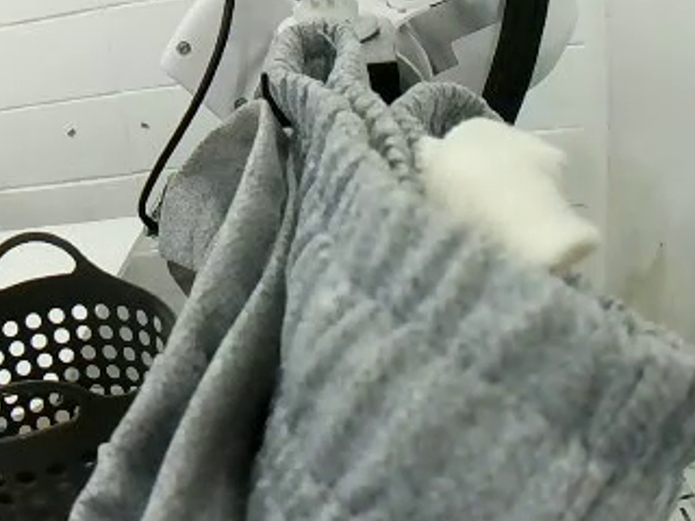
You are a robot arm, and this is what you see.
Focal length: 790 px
Tell me the distance from the viewpoint to the spot at pixel (x=680, y=35). [meters] Number only. -> 1.61
Tell me the distance from the viewpoint to the spot at pixel (x=42, y=519). [meters] Number only. -> 0.52
Tell me the distance from the viewpoint to the spot at pixel (x=587, y=163). [meters] Number only. -> 1.73
Tell me the distance from the viewpoint to the spot at pixel (x=609, y=153). [meters] Number only. -> 1.72
Tell me the distance from the viewpoint to the spot at pixel (x=680, y=33). [meters] Number only. -> 1.61
Tell me the distance from the viewpoint to the spot at pixel (x=11, y=289). [meters] Number only. -> 0.69
Does the gap between the lens and the spot at pixel (x=29, y=172) exceed 3 m? (yes/no) -> No.
Distance, the spot at pixel (x=609, y=153) to the spot at pixel (x=680, y=35)? [meters] Number only. -> 0.32
